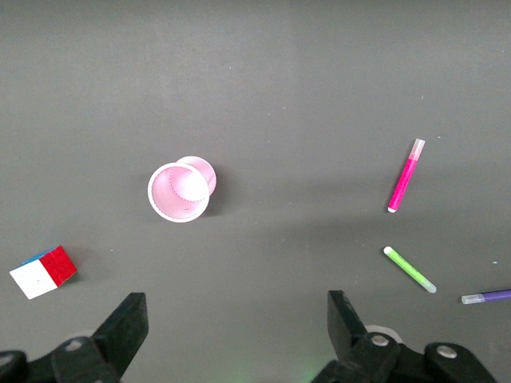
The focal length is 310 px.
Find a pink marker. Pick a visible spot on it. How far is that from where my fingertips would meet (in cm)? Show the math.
Where the fingertips would meet: at (238, 311), depth ≈ 16.4 cm
Pink marker: at (410, 165), depth ≈ 52.6 cm
Ahead = object depth - fingertip depth = 52.6 - 16.4 = 36.2 cm
Right of the fingertips ≈ 27.1 cm
Down from the fingertips ≈ -11.2 cm
Straight-line distance = √(ahead² + right² + down²) = √(36.2² + 27.1² + (-11.2)²) = 46.6 cm
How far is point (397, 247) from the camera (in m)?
0.572
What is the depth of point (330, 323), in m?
0.145
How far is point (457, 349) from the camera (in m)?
0.095
